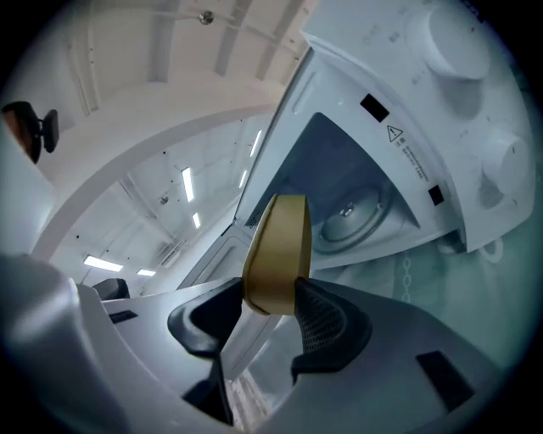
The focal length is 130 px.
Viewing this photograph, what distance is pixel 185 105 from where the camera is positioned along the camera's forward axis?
1.115 m

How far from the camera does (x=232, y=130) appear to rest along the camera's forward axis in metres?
3.911

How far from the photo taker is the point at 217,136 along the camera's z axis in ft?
11.587

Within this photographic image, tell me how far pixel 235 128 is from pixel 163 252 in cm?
536.0

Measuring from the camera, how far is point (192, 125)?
3.612 ft

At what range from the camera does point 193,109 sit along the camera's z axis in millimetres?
1129

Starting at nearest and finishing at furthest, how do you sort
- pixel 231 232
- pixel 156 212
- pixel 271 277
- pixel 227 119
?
pixel 271 277 < pixel 231 232 < pixel 227 119 < pixel 156 212

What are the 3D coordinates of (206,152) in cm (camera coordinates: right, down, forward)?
(-203.9, -191.4, 358.6)

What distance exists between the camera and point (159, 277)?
3.728 metres

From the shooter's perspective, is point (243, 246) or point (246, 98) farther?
point (246, 98)

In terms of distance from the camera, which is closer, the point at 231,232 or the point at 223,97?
the point at 231,232

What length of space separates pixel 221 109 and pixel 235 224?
1.763 metres

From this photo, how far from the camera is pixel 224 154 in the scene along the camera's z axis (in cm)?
449.4

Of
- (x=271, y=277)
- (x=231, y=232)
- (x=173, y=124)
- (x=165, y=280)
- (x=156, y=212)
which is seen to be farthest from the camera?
(x=165, y=280)

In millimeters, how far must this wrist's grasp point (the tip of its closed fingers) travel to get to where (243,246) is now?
214

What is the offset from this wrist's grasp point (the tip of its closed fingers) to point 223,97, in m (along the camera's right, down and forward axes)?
(-0.736, -1.862, 1.422)

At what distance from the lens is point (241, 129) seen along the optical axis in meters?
4.301

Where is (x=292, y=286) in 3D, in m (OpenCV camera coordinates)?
(0.016, 0.057, 0.091)

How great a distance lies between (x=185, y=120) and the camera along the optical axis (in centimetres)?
100.6

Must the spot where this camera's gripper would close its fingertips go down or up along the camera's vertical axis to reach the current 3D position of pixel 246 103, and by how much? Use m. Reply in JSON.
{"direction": "up", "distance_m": 1.786}

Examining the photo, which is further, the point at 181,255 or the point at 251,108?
the point at 181,255

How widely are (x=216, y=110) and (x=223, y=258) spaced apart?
1794mm

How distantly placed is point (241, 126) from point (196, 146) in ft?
6.546

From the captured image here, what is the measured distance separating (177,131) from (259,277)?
1575 millimetres

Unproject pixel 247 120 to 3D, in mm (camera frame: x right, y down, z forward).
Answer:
(-879, -3395, 4103)

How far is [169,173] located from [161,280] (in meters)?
4.125
